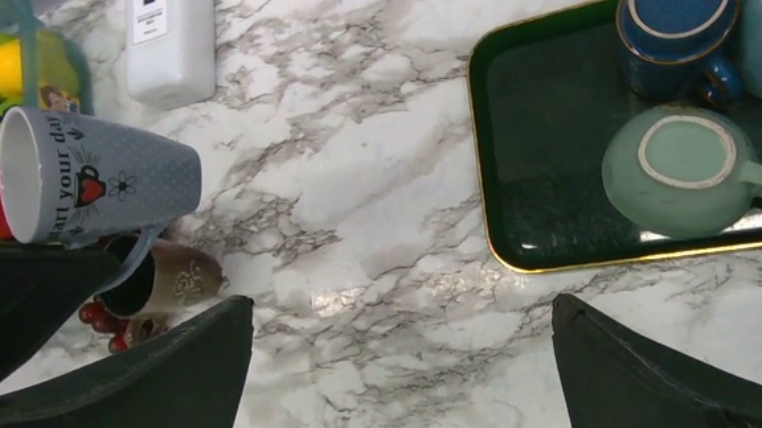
> Sorting the dark-blue mug seen at [677, 9] and the pale green mug seen at [684, 175] by pixel row counted from the top, largest first, which ends up first in the list: the dark-blue mug seen at [677, 9] or the pale green mug seen at [684, 175]?
the pale green mug
> Camera's-eye view: which sideways move, right or left, would risk hitting the pale green mug seen at [684, 175]?
right
